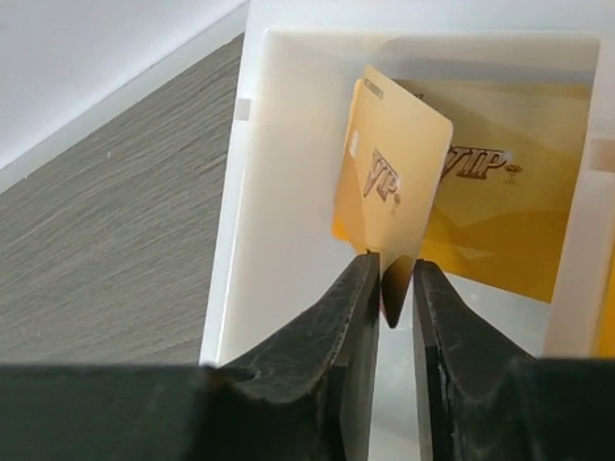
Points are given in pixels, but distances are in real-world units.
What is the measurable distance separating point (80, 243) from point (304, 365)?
0.34 meters

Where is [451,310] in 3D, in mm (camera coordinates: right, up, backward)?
(26, -14, -102)

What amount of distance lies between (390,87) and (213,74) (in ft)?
0.59

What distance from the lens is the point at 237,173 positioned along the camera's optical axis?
0.18 meters

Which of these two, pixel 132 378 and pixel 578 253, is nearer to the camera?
pixel 132 378

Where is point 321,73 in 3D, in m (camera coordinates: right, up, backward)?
(0.005, 0.052, -0.189)

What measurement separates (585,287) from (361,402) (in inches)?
2.11

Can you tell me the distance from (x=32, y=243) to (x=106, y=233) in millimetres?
90

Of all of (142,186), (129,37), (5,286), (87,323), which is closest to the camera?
(129,37)

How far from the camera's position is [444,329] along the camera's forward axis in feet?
0.30

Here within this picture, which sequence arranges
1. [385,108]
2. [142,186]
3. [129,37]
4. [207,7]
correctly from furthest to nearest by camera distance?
1. [142,186]
2. [129,37]
3. [207,7]
4. [385,108]

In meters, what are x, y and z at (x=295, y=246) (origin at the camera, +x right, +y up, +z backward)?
(-0.003, -0.006, -0.204)

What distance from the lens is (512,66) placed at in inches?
5.60

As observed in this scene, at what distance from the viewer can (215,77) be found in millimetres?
310

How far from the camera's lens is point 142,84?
0.35m

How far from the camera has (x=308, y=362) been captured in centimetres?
8.1

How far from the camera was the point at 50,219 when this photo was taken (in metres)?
0.42

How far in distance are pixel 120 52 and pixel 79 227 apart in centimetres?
12.1

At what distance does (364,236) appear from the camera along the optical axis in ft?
0.52

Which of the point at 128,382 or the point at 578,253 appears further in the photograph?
the point at 578,253

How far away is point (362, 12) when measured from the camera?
0.16m

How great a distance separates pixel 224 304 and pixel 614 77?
132 mm

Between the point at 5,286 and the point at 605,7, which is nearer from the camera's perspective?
the point at 605,7
